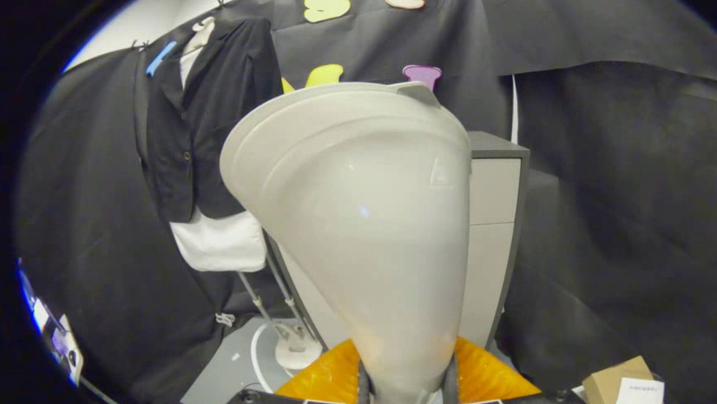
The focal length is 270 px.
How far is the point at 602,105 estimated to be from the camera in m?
0.421

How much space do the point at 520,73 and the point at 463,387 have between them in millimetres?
1016

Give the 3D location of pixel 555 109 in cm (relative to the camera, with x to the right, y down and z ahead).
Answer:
(57.3, -35.7, 62.2)

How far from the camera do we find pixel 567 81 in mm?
522

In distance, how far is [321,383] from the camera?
80 millimetres

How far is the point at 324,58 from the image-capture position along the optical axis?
0.798 metres

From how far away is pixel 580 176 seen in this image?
569 millimetres

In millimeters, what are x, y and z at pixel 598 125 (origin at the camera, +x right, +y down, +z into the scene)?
(582, -257, 456)

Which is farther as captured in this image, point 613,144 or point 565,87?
point 565,87

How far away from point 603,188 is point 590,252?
0.736ft

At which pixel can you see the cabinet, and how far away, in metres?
[495, 232], 0.411 metres

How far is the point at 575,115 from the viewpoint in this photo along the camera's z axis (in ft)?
1.767

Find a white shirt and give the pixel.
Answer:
(219, 241)

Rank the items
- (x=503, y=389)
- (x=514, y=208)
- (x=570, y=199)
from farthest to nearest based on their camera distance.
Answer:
1. (x=570, y=199)
2. (x=514, y=208)
3. (x=503, y=389)

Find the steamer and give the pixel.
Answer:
(363, 241)

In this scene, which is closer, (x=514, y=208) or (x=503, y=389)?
(x=503, y=389)

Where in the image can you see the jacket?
(206, 117)

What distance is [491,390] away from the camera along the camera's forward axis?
0.210 ft

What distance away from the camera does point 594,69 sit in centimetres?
39.7

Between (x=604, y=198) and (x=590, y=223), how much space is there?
4.16 inches

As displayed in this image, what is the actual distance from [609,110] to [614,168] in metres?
0.172
